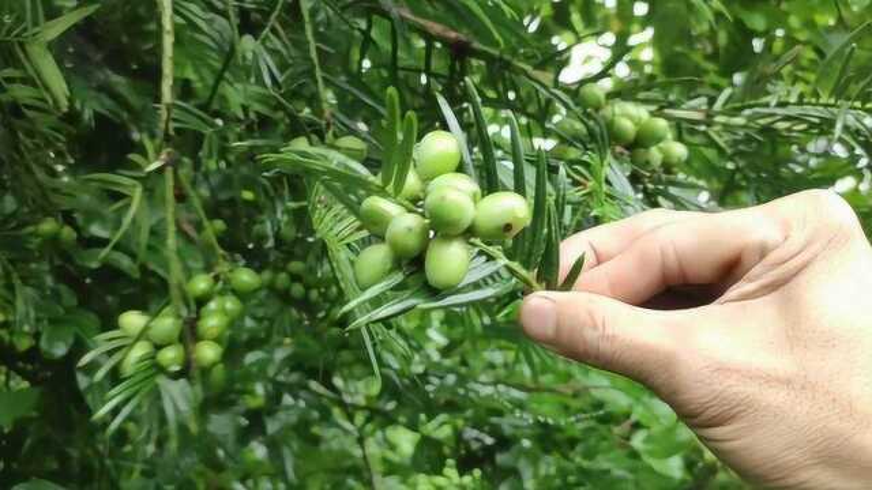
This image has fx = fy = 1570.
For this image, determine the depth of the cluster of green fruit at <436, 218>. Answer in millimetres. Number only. 562
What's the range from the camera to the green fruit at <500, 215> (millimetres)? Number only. 572
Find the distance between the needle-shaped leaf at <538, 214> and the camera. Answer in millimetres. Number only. 591
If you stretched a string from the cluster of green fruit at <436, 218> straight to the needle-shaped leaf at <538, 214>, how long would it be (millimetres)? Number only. 48
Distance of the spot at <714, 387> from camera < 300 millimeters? no
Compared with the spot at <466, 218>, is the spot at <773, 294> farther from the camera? yes
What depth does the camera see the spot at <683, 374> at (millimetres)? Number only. 645
